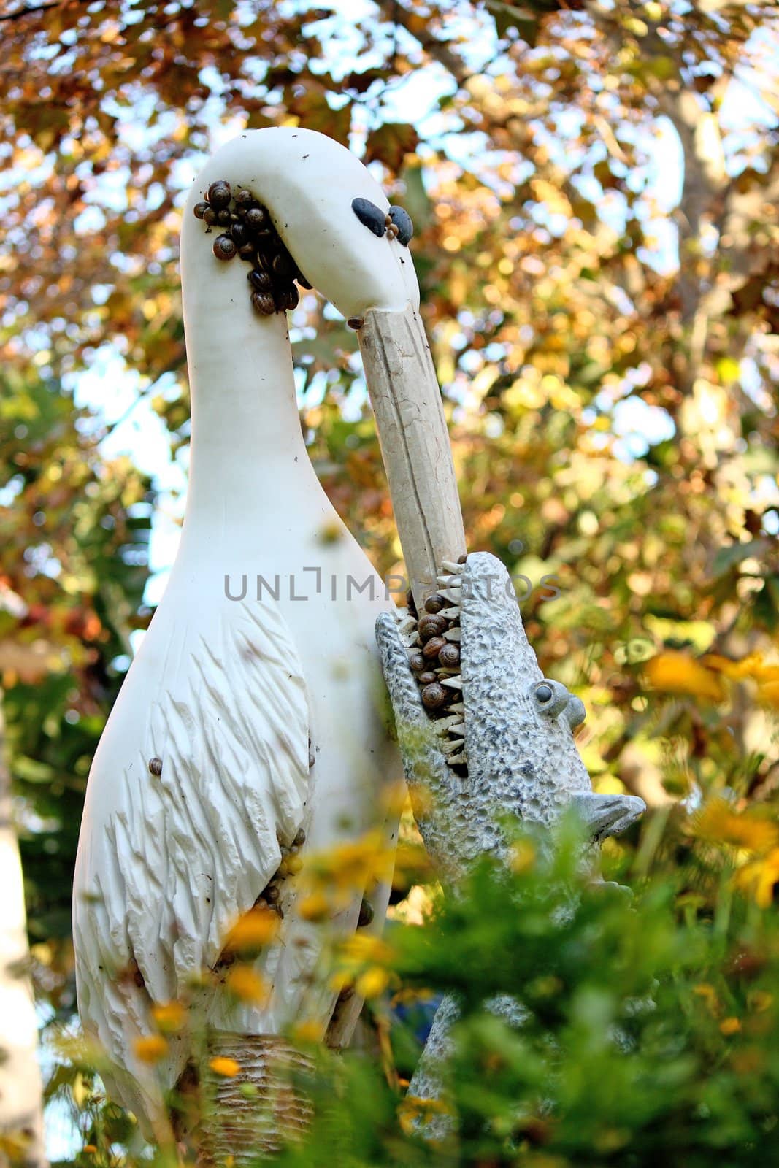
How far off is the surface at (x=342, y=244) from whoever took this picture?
approx. 2.01 meters
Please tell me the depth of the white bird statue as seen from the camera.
approx. 1.93 meters
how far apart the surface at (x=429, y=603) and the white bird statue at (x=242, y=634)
approx. 0.18 meters
